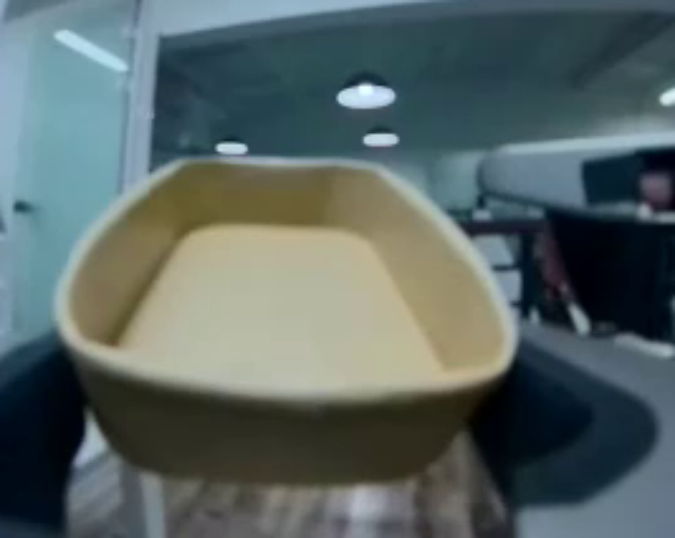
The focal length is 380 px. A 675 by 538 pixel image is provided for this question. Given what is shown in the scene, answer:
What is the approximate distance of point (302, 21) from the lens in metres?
1.750

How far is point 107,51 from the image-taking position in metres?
1.628

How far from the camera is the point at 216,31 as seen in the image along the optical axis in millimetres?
1803

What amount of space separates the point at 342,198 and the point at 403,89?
19.278 feet

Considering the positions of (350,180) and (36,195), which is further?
(36,195)

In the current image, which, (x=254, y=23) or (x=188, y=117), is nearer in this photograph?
(x=254, y=23)

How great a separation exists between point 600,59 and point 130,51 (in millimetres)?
5709

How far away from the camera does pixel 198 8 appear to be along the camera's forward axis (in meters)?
1.758

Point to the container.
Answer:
[289, 324]

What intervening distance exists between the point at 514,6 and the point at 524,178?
211.5 cm

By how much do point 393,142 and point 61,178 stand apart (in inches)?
182.34

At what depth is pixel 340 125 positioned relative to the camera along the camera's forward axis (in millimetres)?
5533

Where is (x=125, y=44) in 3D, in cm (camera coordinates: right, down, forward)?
(-119.1, -120.7, 165.6)

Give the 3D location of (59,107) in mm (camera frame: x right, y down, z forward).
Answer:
(-1487, -779, 1571)

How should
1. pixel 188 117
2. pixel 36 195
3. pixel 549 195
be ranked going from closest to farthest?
pixel 549 195
pixel 36 195
pixel 188 117

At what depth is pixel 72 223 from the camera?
181.3cm

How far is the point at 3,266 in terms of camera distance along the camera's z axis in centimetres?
45.6

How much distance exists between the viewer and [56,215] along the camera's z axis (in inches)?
71.17
